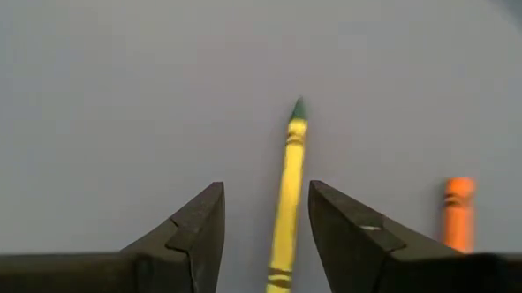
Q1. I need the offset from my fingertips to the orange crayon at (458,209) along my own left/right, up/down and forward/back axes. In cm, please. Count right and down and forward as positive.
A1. [+8.8, +1.4, +1.5]

